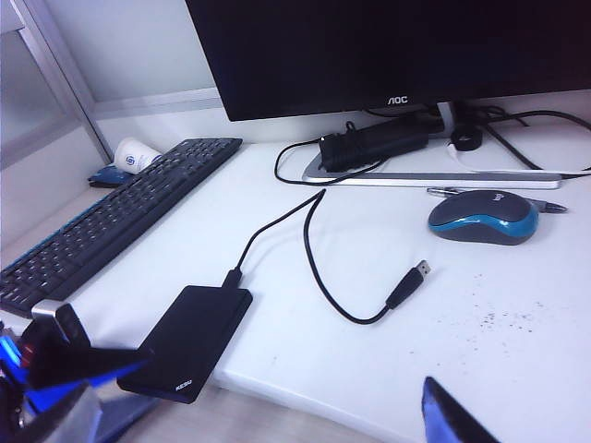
distant one of the surface at (507, 62), the surface at (307, 326) ... the surface at (507, 62)
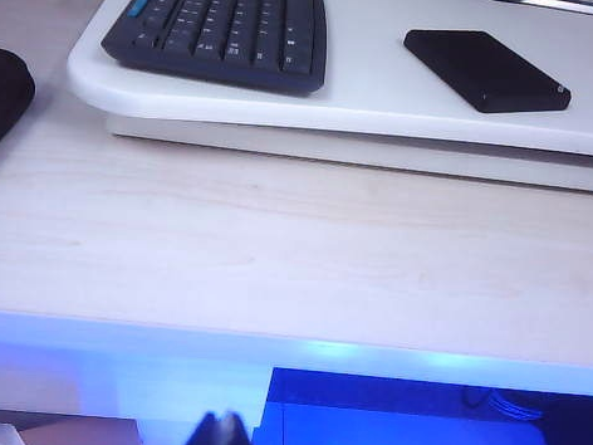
distant one of the surface at (261, 301), the surface at (358, 229) ... the surface at (358, 229)
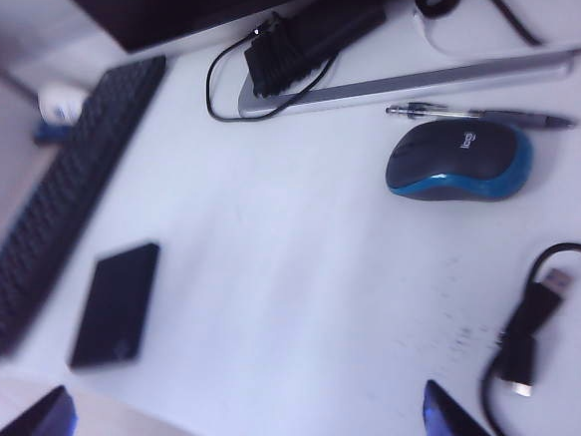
distant one of the surface at (333, 348), the surface at (243, 267) ... the surface at (243, 267)
